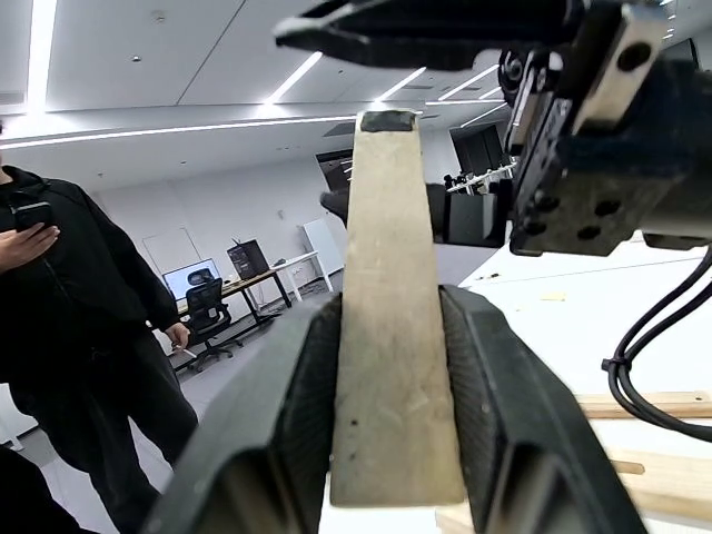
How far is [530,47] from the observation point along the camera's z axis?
0.10 meters

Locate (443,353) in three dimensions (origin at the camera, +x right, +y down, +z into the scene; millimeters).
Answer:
(19, 17, 83)

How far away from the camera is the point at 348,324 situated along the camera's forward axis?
0.09 m

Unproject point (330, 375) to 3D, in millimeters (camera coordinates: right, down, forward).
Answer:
(-8, 21, 77)

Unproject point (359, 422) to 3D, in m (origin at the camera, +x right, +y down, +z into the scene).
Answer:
(-0.002, 0.031, 0.075)

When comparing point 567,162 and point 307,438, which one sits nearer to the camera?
point 307,438

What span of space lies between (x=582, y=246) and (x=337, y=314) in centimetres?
10.4

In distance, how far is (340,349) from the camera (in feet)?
0.27

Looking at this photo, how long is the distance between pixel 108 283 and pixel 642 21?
121.4 cm

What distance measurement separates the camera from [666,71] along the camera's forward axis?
0.364ft

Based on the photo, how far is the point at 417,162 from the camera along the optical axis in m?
0.12

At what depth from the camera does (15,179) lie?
90.3cm

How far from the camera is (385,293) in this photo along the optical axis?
0.09 m

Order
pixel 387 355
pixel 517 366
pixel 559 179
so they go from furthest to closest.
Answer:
pixel 559 179
pixel 387 355
pixel 517 366

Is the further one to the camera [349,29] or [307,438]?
[349,29]

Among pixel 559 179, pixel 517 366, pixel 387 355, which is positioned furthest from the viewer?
pixel 559 179

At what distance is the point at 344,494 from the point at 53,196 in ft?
4.17

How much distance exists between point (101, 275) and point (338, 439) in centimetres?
117.3

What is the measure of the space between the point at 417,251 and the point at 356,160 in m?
0.05

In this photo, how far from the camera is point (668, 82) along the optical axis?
0.11m

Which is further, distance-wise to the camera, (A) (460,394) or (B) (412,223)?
(B) (412,223)

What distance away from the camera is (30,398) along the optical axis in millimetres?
900

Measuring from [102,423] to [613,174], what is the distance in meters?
1.27
